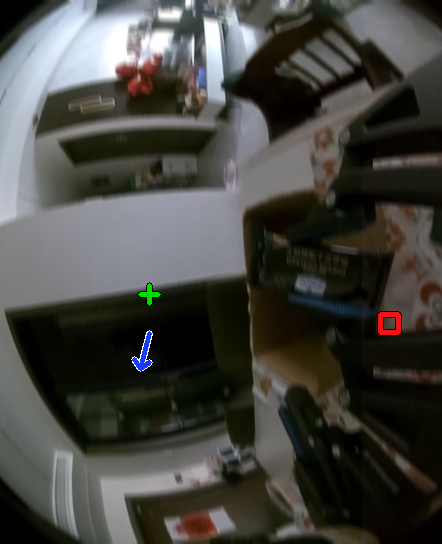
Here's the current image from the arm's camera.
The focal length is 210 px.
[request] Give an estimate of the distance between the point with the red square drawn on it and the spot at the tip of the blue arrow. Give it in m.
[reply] 1.64
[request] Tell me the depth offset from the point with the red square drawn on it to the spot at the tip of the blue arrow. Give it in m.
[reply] 1.14
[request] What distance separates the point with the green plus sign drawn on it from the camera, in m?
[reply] 1.24
